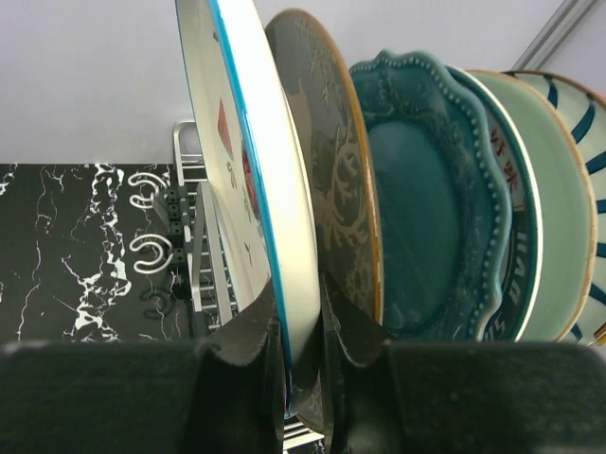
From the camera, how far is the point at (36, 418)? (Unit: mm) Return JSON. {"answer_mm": 30}
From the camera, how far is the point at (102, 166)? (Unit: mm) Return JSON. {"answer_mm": 537}
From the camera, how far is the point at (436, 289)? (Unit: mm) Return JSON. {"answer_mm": 192}
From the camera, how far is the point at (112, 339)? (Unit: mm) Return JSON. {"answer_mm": 410}
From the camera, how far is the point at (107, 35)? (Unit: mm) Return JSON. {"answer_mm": 397}
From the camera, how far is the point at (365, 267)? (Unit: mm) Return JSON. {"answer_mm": 120}
